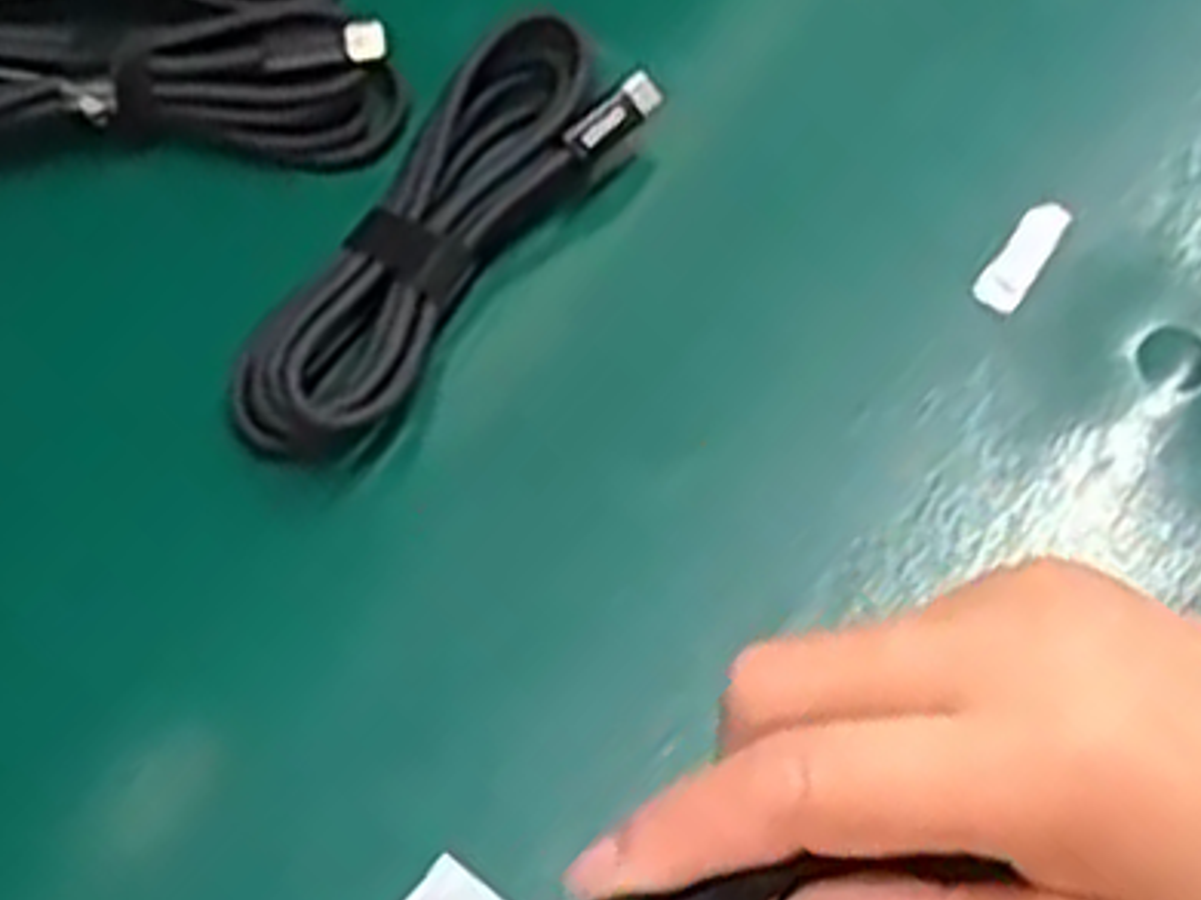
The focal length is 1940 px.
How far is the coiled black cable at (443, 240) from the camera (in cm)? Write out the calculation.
Opposite edges: (593, 50), (250, 450)
Real size ≈ 11.4 cm
Size in pixels = √((593 - 250)² + (450 - 50)²) = 527 px
Distance = focal length × real size / size in pixels = 1940 × 11.4 / 527 = 42.0 cm
